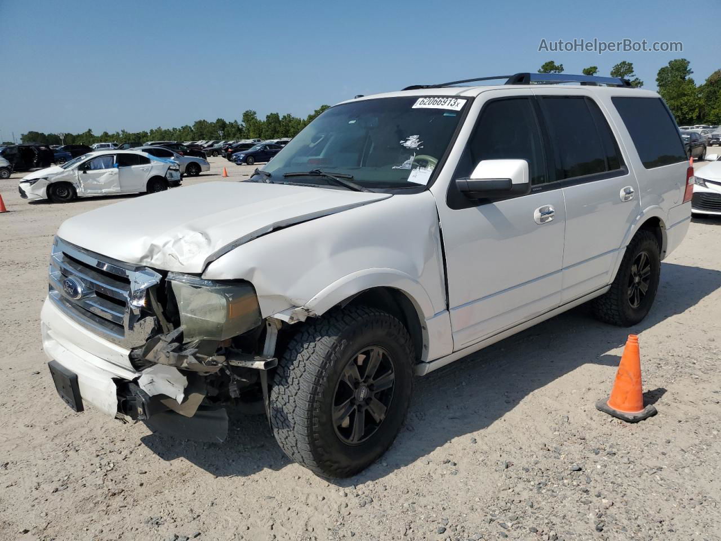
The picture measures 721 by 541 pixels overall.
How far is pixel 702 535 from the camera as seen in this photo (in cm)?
258

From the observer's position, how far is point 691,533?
2.60m

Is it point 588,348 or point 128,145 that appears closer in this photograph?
point 588,348

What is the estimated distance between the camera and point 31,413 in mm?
3744

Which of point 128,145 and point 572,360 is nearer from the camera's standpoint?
point 572,360

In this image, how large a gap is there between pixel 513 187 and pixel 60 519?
2.89 meters

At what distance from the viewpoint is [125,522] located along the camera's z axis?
2.76 meters

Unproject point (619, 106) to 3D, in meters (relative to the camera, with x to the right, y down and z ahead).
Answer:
(2.19, -1.39, 4.81)

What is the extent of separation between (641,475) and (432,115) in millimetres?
2392

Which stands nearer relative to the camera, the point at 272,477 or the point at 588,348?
the point at 272,477

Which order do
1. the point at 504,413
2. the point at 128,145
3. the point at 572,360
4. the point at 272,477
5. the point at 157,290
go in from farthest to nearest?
the point at 128,145, the point at 572,360, the point at 504,413, the point at 272,477, the point at 157,290

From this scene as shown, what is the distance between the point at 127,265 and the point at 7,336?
328 centimetres

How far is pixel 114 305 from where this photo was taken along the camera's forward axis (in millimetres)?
2779

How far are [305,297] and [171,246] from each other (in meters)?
0.65

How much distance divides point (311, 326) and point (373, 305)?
1.72 feet

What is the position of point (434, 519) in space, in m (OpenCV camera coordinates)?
(0.36, 1.20, 2.73)

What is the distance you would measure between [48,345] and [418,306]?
2.10m

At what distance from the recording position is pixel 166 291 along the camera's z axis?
256 cm

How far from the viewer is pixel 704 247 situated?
8656mm

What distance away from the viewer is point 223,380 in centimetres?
275

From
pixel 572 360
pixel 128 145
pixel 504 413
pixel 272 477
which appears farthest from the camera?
pixel 128 145

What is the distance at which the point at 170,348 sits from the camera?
244 centimetres

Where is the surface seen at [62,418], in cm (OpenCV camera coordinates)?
(-193, 96, 369)
